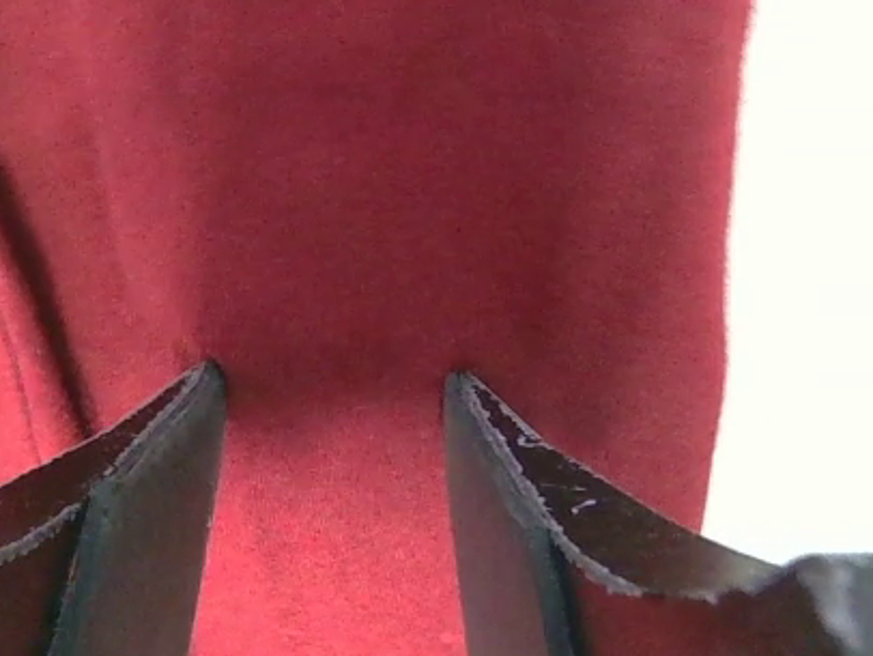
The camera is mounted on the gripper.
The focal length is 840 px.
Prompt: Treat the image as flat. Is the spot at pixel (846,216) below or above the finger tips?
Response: The spot at pixel (846,216) appears above the finger tips in the image.

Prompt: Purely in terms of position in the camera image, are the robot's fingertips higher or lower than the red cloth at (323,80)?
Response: In the camera image, the robot's fingertips appear lower than the red cloth at (323,80).

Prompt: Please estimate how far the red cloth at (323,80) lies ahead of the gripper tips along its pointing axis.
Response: Estimated 2.9 centimeters.

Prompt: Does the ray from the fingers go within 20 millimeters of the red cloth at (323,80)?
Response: Nope.

